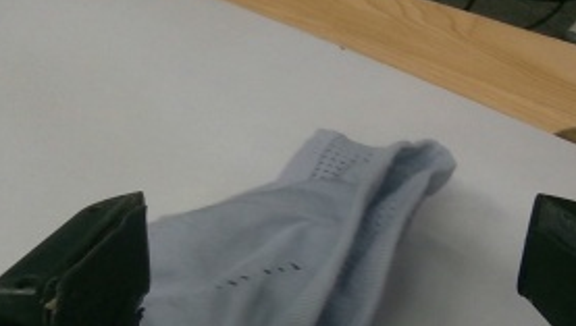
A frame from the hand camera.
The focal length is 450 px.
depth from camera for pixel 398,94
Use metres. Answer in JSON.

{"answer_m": 0.258}

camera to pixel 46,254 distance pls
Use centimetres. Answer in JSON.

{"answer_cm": 6.8}

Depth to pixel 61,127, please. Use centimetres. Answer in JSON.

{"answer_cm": 28.4}

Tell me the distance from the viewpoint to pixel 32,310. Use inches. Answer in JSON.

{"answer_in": 2.3}

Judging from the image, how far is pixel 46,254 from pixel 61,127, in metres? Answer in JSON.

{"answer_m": 0.242}

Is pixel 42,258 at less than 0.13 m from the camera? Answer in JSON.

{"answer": true}

